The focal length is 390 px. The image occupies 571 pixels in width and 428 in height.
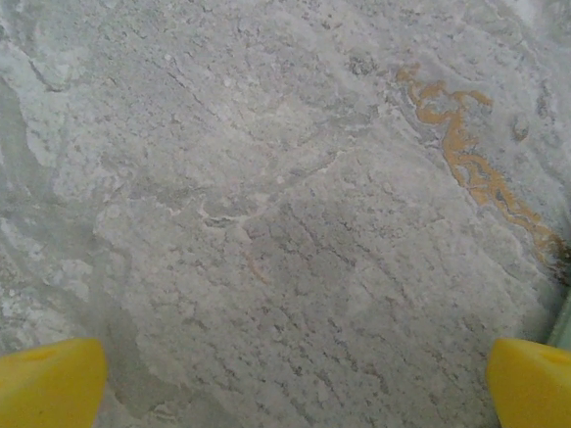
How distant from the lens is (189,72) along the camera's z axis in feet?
0.363

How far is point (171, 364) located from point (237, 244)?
0.038 metres

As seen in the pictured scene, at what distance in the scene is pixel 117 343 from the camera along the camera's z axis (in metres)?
0.106

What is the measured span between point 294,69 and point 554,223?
84 millimetres

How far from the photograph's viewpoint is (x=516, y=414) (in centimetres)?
8.1

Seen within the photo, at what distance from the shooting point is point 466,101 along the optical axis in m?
0.107

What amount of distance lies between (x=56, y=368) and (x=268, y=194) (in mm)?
63

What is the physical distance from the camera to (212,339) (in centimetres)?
10.5

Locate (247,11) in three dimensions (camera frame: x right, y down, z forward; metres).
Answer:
(-0.011, -0.059, 0.111)

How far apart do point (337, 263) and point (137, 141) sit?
0.066 m

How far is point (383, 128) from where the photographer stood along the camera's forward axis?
4.23 inches

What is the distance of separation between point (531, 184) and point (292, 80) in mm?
73

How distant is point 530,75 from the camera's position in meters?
0.107

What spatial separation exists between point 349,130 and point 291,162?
0.061 feet

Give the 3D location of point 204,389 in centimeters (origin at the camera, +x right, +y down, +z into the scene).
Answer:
(-2.2, 4.8, 10.5)

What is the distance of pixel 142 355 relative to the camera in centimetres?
10.6

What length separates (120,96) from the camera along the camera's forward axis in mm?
111

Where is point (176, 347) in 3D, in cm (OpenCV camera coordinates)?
(-3.0, 3.7, 10.6)
